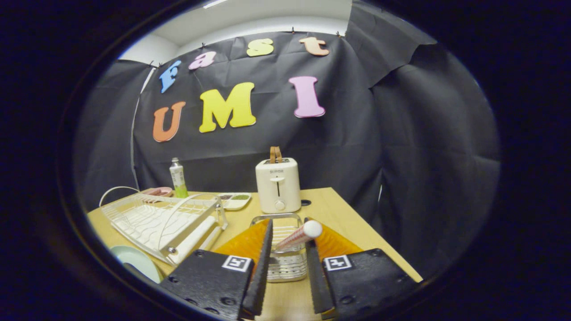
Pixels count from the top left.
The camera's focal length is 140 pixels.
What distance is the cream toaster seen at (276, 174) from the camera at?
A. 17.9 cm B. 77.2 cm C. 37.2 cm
C
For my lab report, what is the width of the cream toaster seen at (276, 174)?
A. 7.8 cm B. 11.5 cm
B
